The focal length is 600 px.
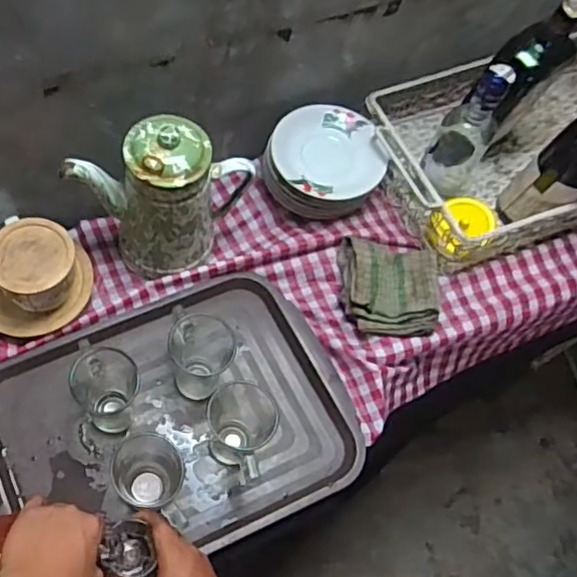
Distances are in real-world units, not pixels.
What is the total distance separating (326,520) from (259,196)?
0.83 metres

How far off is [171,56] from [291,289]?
32.3 centimetres

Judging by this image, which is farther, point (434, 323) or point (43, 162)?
point (434, 323)

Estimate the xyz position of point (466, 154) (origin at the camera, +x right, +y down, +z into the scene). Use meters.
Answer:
(0.200, -0.155, 0.783)

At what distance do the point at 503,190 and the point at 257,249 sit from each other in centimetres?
35.2

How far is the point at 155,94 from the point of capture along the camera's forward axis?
70.4cm

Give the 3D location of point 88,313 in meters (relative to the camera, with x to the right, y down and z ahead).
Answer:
(-0.255, 0.031, 0.728)

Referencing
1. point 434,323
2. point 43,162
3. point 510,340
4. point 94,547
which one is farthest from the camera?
point 510,340

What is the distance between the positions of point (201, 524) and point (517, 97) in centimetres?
65.7

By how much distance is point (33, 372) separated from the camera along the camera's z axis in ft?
2.28

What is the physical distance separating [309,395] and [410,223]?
0.909 ft

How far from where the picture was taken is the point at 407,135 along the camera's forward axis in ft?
3.12

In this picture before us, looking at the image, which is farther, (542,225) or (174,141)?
(542,225)

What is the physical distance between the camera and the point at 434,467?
1.48 m

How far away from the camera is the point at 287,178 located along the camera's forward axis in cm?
79.4

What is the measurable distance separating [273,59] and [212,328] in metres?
0.34

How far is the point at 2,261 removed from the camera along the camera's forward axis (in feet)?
2.13

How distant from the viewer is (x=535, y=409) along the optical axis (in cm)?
170.1

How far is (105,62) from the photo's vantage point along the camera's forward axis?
627mm

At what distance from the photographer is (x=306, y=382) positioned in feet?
2.54

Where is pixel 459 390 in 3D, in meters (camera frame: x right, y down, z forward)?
(0.383, 0.245, 1.504)

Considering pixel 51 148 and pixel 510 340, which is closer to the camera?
pixel 51 148

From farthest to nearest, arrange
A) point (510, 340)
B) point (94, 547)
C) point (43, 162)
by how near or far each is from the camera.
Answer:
point (510, 340) → point (43, 162) → point (94, 547)
